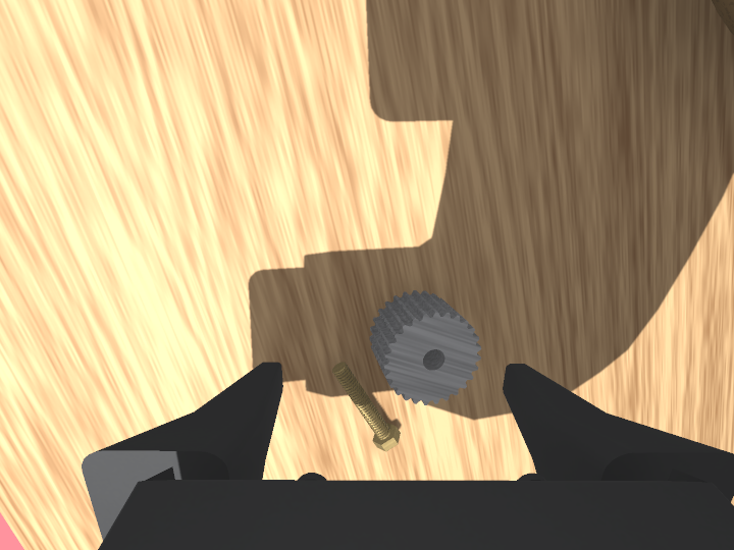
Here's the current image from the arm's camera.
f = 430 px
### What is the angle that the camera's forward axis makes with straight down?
20°.

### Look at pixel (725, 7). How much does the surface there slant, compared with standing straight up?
26°.

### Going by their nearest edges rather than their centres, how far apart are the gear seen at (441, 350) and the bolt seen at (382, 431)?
1 cm.

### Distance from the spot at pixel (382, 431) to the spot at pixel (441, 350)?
5 cm.

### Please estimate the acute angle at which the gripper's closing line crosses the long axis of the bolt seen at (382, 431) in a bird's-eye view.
60°.

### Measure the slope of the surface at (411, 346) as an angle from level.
0°.

